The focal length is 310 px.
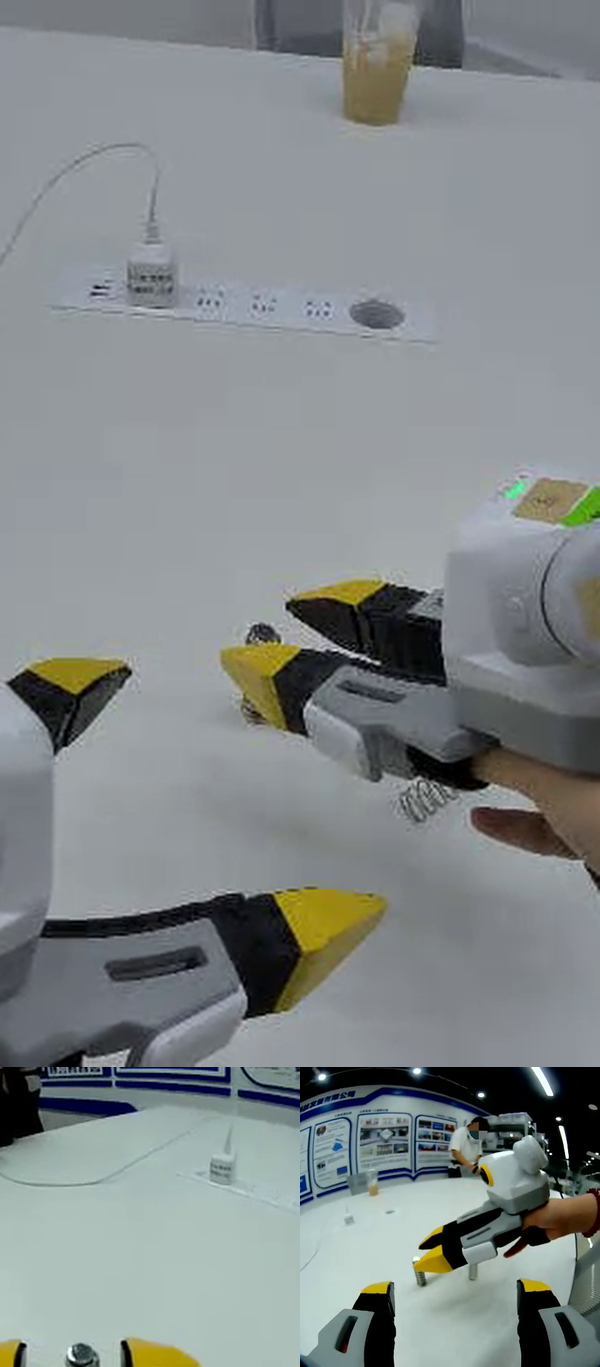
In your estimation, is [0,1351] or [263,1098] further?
[263,1098]

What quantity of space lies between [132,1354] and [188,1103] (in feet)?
8.286

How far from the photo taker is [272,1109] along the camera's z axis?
1.977m

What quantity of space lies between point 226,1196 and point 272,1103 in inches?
73.85

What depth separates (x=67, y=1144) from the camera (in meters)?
0.658

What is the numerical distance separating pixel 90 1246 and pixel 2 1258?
0.090 m

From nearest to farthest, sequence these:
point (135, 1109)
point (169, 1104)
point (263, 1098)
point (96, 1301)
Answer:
point (96, 1301), point (263, 1098), point (169, 1104), point (135, 1109)

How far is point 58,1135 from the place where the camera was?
72.6cm

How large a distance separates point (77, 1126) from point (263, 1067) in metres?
1.662

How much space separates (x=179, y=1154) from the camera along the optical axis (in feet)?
1.936

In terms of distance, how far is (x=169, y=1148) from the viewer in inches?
24.48

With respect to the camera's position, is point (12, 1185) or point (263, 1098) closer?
point (12, 1185)

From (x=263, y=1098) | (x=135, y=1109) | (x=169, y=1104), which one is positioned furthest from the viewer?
(x=135, y=1109)

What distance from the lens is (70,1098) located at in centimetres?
331.4

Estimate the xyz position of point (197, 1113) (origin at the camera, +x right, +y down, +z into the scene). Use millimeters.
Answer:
(173, -347, 1019)

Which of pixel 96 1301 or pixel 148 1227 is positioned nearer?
pixel 96 1301

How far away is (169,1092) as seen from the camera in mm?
2483

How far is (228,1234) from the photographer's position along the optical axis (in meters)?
0.334

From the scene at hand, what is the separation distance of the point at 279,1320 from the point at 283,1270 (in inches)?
2.69

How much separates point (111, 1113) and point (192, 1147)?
2583 mm

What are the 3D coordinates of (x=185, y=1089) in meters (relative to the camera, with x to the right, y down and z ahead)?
(0.324, -1.010, 2.369)

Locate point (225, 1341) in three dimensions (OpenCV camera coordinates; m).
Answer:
(0.057, 0.087, 0.206)

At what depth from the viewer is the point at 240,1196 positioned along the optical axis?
16.75 inches
